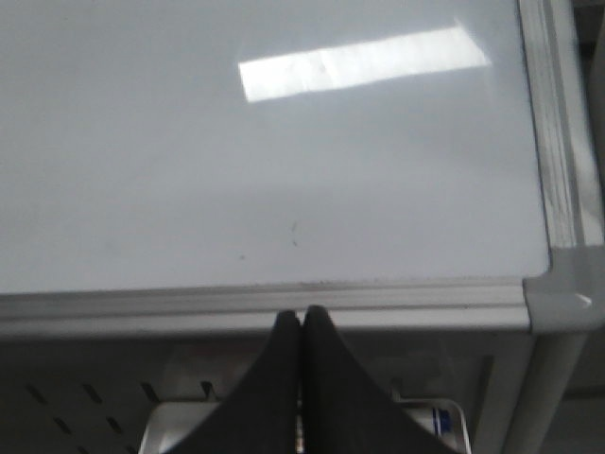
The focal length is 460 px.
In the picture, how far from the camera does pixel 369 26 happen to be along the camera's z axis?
0.202 metres

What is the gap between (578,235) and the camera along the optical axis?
0.576ft

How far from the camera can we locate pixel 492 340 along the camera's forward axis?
0.187m

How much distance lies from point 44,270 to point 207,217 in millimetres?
74

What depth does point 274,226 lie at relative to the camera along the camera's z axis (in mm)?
193

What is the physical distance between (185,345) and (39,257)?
74 millimetres

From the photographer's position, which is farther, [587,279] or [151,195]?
[151,195]

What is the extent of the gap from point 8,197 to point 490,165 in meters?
0.208

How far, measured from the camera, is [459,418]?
0.287 m

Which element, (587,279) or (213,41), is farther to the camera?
(213,41)

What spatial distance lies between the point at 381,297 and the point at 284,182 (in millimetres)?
62

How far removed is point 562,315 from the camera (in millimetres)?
174

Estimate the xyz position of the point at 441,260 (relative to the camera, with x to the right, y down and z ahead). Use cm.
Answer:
(5.4, 1.7, 18.4)

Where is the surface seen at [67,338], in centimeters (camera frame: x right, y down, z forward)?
(-10.2, 5.2, 19.9)

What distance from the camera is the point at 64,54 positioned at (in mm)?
216

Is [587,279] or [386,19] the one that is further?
[386,19]

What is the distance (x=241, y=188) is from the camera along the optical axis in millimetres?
197

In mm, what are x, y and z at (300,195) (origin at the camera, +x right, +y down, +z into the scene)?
(-3, -9, 194)

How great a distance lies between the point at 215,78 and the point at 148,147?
42mm

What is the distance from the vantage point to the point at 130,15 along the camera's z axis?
216 millimetres

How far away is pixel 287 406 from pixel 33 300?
168 millimetres
